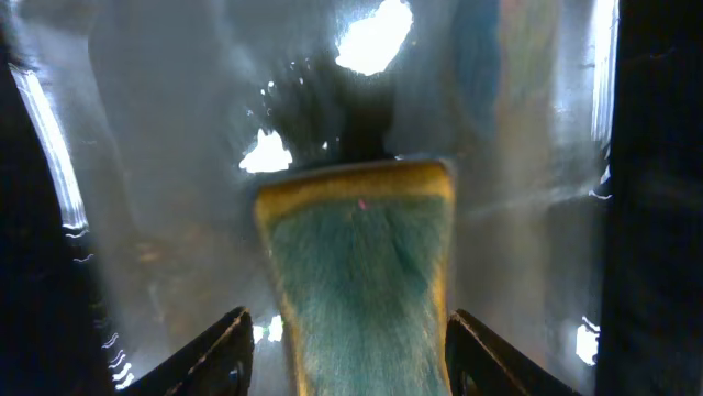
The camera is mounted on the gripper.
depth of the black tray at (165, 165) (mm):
114
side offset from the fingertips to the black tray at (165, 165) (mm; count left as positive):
+59
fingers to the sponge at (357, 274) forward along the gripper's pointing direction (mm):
29
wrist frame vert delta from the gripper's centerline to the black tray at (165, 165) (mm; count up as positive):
+33
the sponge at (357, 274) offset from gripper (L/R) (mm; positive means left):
-3
